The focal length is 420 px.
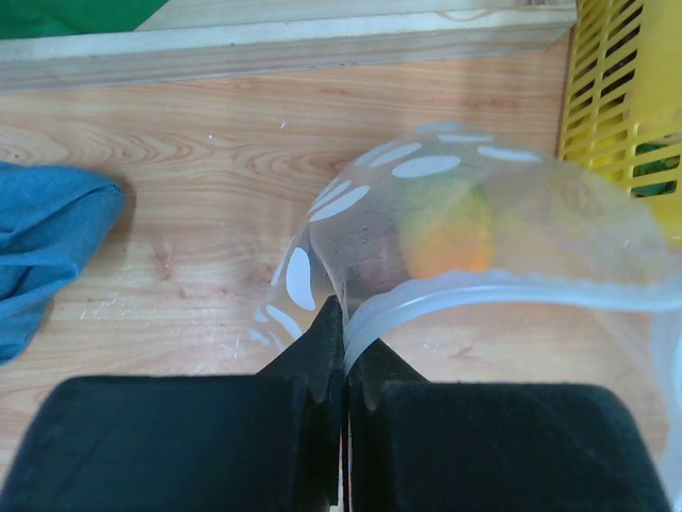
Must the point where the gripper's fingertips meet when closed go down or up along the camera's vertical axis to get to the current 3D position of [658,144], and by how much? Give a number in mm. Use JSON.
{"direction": "up", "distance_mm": 92}

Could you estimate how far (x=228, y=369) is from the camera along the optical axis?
1.193 ft

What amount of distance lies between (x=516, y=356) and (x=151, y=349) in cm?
33.2

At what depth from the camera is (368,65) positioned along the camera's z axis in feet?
1.254

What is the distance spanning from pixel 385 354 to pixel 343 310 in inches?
1.46

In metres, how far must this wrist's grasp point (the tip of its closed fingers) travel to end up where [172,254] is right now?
0.260

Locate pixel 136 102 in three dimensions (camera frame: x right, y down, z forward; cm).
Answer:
(-18.3, -13.6, 35.8)

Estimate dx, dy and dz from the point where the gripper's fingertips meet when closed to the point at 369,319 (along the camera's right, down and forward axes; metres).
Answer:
(0.006, -0.003, -0.041)

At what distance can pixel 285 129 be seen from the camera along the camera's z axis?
37.3cm

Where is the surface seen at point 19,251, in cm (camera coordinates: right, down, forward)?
(-23.5, -0.6, 29.4)

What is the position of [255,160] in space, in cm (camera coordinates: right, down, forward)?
(-8.2, -8.8, 36.9)

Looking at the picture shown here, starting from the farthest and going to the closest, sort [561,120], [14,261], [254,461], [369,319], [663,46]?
[561,120]
[14,261]
[663,46]
[369,319]
[254,461]

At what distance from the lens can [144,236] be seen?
1.173 feet

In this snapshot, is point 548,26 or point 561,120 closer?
point 548,26

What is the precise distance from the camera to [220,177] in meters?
0.366

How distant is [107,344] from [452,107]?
1.230 feet

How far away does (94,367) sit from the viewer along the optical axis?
35.1 centimetres

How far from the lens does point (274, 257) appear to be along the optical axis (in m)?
0.370

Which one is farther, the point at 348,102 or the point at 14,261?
the point at 348,102

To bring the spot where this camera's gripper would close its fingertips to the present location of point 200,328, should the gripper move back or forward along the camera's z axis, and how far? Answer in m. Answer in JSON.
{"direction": "forward", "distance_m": 0.212}

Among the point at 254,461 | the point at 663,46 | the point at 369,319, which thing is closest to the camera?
the point at 254,461

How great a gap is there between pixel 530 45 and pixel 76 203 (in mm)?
418

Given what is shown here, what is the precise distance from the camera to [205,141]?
365 millimetres

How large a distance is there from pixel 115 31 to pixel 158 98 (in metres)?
0.059

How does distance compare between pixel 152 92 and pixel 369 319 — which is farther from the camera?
pixel 152 92

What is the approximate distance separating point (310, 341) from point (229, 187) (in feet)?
0.959

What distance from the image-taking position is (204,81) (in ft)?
1.197
